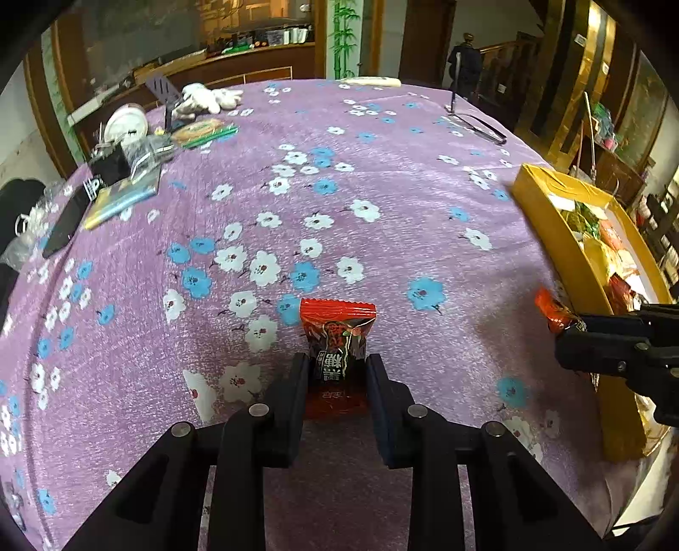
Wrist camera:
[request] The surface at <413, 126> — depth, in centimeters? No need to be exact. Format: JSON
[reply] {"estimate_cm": 32}
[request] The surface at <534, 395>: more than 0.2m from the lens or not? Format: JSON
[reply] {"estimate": false}
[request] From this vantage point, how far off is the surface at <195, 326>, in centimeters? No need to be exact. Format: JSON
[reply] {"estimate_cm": 13}
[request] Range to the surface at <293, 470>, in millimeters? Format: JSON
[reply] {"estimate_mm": 104}
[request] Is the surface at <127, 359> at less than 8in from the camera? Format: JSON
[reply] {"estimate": true}
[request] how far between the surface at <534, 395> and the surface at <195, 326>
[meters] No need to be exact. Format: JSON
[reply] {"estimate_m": 0.21}
